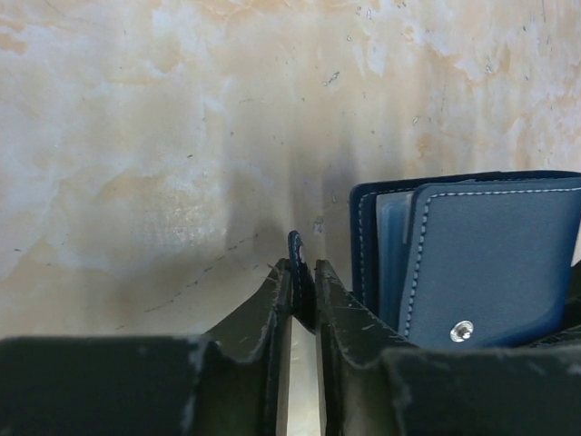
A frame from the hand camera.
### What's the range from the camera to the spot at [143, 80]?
12.4 centimeters

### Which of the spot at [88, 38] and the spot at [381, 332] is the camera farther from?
The spot at [88, 38]

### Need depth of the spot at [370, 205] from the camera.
12.0 centimeters

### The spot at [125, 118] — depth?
12.2 centimeters

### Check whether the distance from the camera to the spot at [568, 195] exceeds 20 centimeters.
No

